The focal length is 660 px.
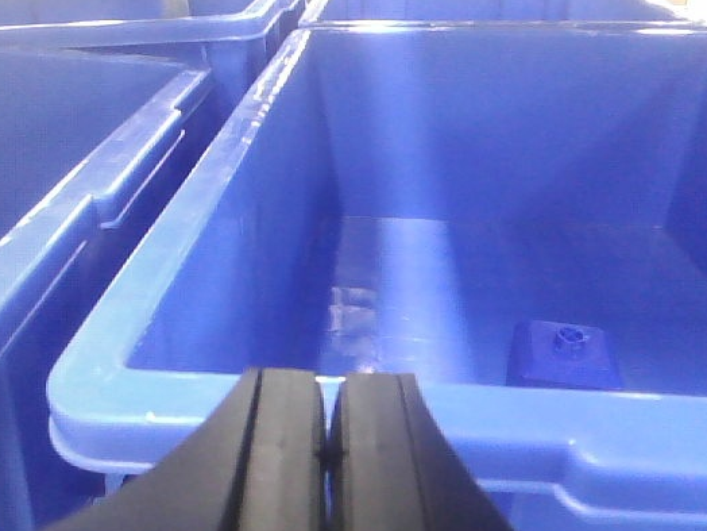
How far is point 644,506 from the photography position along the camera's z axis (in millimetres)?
140

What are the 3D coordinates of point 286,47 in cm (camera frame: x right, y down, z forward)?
(-5.0, -16.3, 49.6)

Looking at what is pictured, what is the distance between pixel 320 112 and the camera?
56.1 cm

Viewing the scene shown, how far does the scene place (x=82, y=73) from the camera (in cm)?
44.9

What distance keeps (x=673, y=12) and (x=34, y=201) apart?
569 millimetres

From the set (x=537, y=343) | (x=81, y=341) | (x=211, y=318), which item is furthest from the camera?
(x=537, y=343)

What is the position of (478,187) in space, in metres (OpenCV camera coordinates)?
(0.111, -0.070, 0.602)

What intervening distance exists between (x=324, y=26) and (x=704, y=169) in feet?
1.072

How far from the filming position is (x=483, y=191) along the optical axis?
604mm

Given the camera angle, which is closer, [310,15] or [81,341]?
[81,341]

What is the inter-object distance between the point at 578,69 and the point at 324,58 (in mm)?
206

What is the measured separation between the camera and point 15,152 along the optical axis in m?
0.472

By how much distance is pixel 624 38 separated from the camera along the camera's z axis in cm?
54.2

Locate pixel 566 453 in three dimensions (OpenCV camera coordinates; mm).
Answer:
(43, 39, 141)

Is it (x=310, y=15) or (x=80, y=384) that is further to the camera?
(x=310, y=15)

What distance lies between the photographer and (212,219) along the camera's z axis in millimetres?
239

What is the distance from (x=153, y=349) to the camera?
0.591 ft

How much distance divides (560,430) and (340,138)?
1.548 ft

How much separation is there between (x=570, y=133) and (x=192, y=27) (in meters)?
0.322

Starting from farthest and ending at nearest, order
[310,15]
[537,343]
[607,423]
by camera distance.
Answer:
1. [310,15]
2. [537,343]
3. [607,423]

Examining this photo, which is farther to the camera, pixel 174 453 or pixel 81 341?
pixel 81 341

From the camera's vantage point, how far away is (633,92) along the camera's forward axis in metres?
0.559

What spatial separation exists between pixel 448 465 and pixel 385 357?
0.350m
